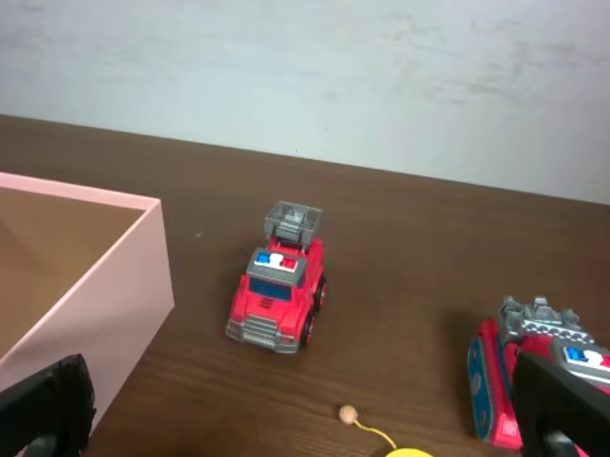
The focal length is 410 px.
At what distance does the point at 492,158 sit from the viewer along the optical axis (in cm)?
58.2

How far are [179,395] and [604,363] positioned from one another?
10.09 inches

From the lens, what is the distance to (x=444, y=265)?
430 millimetres

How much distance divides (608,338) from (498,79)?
1.089ft

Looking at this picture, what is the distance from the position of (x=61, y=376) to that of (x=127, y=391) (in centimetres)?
21.8

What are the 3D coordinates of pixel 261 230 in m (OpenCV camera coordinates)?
(-0.049, 0.002, 0.455)

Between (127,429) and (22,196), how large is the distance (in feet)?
0.629

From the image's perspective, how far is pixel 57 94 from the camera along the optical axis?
64.9 cm

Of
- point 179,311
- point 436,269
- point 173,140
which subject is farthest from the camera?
point 173,140

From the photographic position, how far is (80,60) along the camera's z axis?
2.014 feet

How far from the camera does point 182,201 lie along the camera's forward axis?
49.3cm

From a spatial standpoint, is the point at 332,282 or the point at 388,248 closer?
the point at 332,282

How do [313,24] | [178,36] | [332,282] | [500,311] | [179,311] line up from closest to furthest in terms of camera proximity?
[500,311] < [179,311] < [332,282] < [313,24] < [178,36]

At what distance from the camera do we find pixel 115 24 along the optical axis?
580mm

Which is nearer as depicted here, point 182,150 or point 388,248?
point 388,248

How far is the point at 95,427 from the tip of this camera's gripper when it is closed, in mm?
223

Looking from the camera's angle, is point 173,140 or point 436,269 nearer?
point 436,269

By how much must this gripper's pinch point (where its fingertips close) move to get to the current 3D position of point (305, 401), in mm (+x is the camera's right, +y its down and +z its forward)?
(4, 85, 189)

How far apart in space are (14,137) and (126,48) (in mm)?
220

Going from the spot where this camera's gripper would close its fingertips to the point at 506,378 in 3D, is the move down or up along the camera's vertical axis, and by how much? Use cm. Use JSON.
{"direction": "down", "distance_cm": 6.0}

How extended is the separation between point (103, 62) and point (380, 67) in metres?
0.412

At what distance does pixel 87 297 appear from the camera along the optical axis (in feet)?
0.728

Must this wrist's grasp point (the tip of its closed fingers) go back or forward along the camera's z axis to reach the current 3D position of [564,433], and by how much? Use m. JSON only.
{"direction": "back", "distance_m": 0.020}

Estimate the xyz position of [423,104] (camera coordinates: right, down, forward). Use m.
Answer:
(0.161, -0.168, 0.564)

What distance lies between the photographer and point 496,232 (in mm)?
494

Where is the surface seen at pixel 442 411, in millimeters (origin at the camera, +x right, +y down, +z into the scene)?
(95, 127, 287)

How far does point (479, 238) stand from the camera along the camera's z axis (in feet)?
1.583
